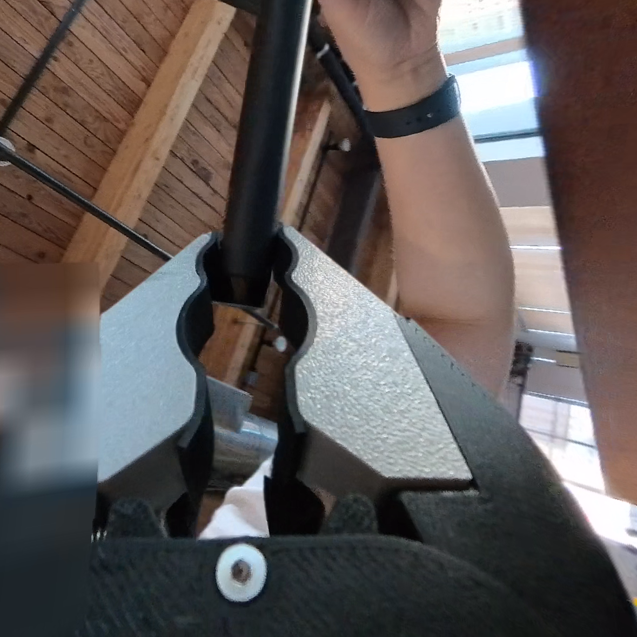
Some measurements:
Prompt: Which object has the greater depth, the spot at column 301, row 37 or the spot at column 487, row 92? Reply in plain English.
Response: The spot at column 487, row 92, I'd say.

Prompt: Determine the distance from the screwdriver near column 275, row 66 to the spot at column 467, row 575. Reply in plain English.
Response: 0.12m or so.

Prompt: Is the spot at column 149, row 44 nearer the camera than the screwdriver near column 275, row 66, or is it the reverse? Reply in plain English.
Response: The nearer one is the screwdriver near column 275, row 66.

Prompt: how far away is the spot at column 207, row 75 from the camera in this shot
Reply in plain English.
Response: The spot at column 207, row 75 sits about 2.75m away.

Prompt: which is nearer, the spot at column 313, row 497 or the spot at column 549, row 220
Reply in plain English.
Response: That would be the spot at column 313, row 497.

